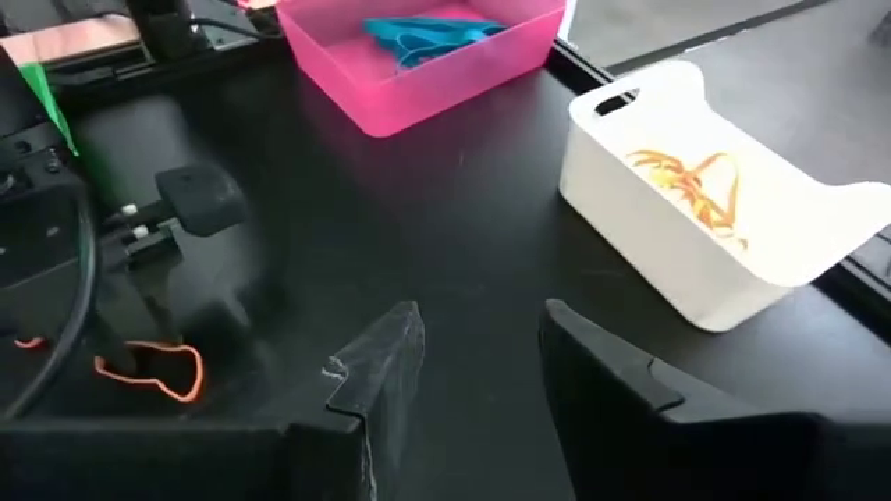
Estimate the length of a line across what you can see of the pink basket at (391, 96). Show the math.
Real span ≈ 24.4 cm
Edges: (302, 68), (532, 68)
Apparent span = 532 − 302 = 230 px
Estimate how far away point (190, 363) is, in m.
0.299
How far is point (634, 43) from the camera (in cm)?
206.1
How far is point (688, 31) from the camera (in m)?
2.134
